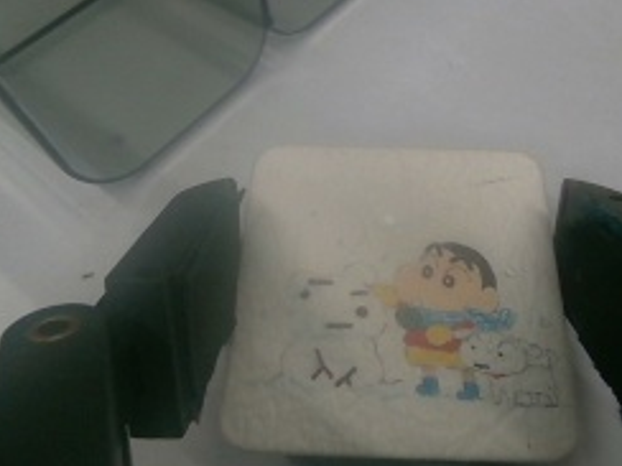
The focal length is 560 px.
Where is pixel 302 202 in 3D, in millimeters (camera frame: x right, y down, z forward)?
(-1, -5, 95)

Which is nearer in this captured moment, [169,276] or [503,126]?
[169,276]

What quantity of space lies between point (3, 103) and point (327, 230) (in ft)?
0.355

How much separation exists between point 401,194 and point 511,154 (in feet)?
0.074

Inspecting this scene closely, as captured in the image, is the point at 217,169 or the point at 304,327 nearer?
the point at 304,327

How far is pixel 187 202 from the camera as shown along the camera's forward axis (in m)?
0.090

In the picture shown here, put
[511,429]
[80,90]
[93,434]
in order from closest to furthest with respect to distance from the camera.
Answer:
[93,434], [511,429], [80,90]

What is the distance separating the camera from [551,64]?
0.140 m

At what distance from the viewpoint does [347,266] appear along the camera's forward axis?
8.9cm

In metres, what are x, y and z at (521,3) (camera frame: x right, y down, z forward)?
(0.061, -0.066, 0.152)

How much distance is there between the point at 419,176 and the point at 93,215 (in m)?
0.078

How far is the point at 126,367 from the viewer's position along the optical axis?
0.070m

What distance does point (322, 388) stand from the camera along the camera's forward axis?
0.082 metres

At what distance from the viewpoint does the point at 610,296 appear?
7.7 centimetres

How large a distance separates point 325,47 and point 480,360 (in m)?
0.101

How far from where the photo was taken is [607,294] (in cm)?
7.8

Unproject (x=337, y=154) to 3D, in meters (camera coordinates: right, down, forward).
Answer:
(0.005, -0.014, 0.100)

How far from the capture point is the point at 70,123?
145 millimetres

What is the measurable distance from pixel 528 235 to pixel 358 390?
0.038 meters

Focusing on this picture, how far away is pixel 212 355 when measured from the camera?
8.2 cm

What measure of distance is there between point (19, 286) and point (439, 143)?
99 millimetres

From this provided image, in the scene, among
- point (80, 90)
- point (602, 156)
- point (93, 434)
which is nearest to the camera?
point (93, 434)

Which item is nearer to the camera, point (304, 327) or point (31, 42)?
point (304, 327)
